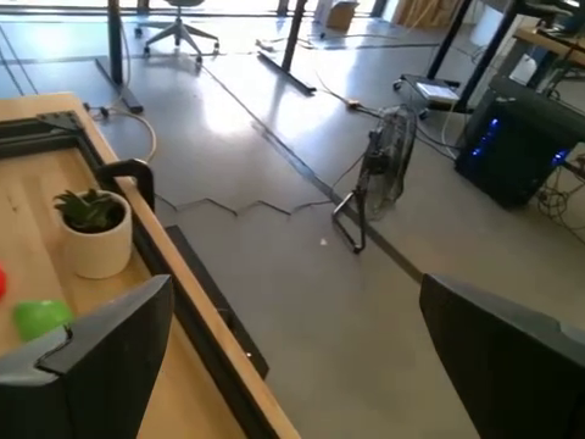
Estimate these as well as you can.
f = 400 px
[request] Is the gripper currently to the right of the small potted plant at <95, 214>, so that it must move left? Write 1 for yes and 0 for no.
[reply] 1
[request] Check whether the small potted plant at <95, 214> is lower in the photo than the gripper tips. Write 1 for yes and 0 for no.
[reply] 0.
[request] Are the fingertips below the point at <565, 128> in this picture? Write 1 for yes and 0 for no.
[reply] 1.
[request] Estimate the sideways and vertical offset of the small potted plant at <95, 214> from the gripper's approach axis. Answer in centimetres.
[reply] In gripper coordinates, pointing the fingers straight at the small potted plant at <95, 214> calls for a shift of 20.0 centimetres left and 9.1 centimetres down.
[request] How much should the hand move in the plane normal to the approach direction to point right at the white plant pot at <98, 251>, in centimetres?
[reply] To line the gripper up with the white plant pot at <98, 251> in its own frame, it should move 19.7 centimetres left and 13.0 centimetres down.
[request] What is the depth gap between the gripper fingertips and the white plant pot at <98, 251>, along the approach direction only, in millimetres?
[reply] 296 millimetres forward.
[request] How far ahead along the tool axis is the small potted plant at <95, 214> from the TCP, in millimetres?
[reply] The small potted plant at <95, 214> is 311 millimetres ahead.
